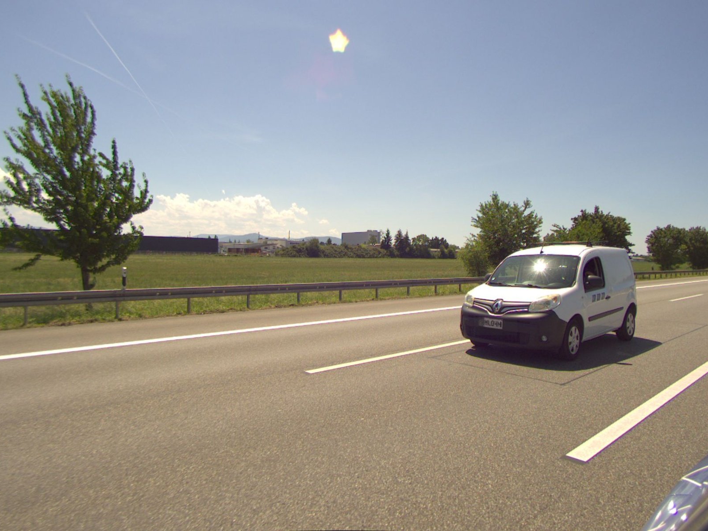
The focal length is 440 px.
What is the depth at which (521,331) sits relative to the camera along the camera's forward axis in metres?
7.15

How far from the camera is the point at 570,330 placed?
6697mm

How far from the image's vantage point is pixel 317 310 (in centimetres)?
1335

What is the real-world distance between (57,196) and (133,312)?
16.8 ft

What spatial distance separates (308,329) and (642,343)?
21.1 ft

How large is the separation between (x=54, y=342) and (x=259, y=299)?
11.4m

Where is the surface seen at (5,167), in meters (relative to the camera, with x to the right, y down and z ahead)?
(-11.20, -3.05, 13.87)

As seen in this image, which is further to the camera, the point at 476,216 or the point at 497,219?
the point at 476,216

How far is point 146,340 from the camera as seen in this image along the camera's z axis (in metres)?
8.55

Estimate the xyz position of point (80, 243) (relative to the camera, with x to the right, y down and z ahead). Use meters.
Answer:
(-9.45, -0.73, 14.94)

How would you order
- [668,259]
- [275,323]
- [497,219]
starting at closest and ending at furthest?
1. [275,323]
2. [497,219]
3. [668,259]

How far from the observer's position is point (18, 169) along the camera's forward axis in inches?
595

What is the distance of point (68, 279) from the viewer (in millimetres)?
39185

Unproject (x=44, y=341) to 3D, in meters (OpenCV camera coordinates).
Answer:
(-5.78, 1.37, 8.10)

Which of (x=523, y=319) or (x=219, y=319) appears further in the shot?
(x=219, y=319)

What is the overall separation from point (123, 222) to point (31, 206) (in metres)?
3.05

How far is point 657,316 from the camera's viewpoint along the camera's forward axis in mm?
12034

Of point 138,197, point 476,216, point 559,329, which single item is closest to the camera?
point 559,329

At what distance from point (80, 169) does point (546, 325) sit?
1670cm

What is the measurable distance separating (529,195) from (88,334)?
112ft

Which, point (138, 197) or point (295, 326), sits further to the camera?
point (138, 197)

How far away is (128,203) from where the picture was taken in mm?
16573

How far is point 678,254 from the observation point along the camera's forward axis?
6759 cm
